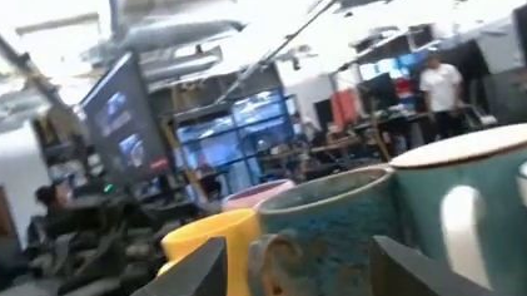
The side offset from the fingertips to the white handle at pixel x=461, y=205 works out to 0.089 metres right.
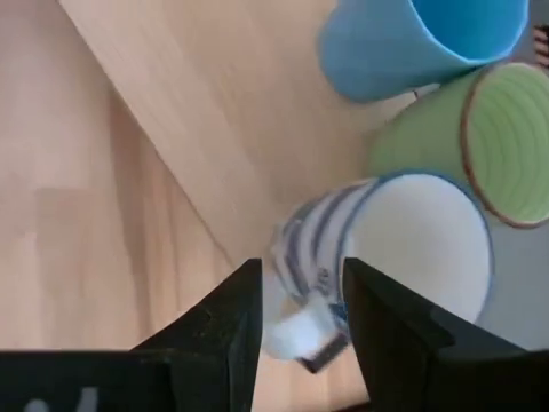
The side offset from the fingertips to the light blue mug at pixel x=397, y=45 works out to 0.060 metres right.
